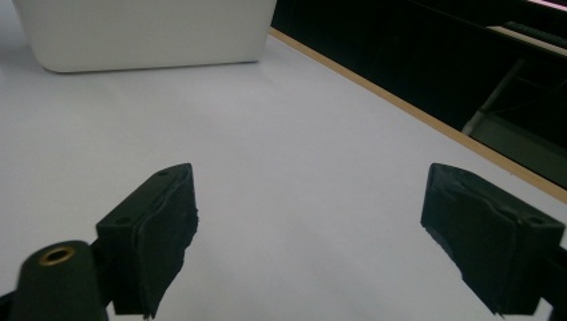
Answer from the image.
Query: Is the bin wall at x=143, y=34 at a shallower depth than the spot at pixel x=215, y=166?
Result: no
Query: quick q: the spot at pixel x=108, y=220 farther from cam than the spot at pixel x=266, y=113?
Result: no
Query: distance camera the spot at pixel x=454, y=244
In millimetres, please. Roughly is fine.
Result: 82 mm
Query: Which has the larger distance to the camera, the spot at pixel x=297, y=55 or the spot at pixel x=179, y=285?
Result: the spot at pixel x=297, y=55
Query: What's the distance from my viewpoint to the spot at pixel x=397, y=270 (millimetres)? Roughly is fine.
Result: 201 mm
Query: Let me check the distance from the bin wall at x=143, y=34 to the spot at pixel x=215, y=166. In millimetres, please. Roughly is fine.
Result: 176 mm
